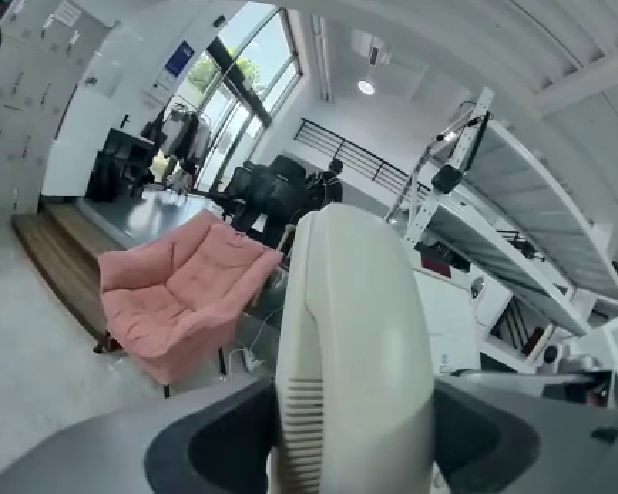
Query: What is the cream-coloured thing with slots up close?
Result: It is a smooth, rounded plastic object with a row of vent-like slots, but exactly what it is isn't clear.
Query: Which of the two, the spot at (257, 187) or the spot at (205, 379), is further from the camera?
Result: spot at (257, 187)
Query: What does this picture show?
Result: A wide-angle, tilted view of a bright indoor space with a padded seat, clothes on a rack, tall windows and metal shelving, with a pale plastic object held up close in a gripper.
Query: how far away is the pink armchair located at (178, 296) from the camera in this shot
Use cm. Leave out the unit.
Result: 108.0
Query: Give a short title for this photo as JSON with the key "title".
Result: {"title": "Gripper's View of a Bright Workspace"}
